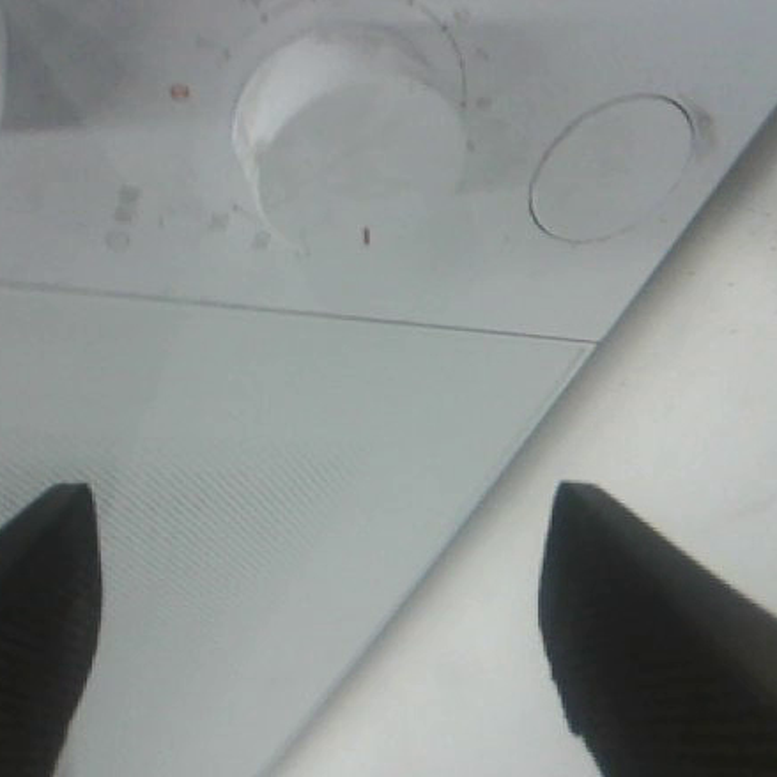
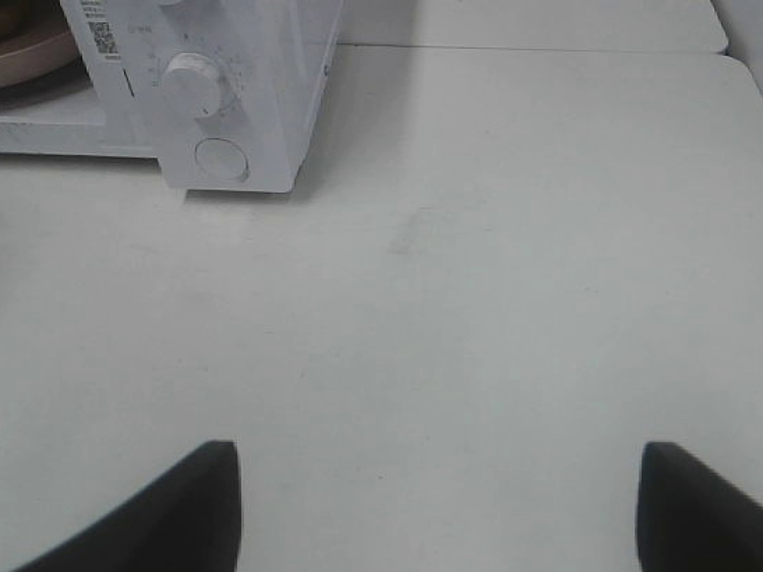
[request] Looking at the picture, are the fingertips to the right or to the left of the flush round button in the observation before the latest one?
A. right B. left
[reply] B.
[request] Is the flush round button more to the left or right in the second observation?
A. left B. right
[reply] A.
